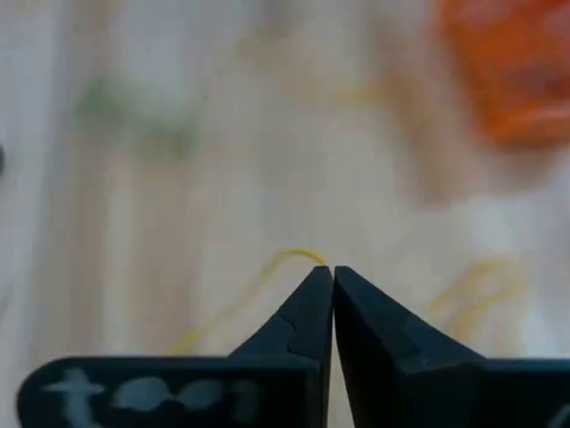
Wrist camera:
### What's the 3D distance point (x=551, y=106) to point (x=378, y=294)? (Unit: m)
0.216

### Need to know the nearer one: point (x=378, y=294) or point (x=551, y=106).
point (x=378, y=294)

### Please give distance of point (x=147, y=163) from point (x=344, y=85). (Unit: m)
0.147

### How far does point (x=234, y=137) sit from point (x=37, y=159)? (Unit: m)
0.113

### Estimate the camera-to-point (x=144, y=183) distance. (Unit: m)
0.226

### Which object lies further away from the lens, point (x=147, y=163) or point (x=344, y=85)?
point (x=344, y=85)

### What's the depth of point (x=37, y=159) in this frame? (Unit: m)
0.223

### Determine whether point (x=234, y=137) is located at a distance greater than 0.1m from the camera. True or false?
True.

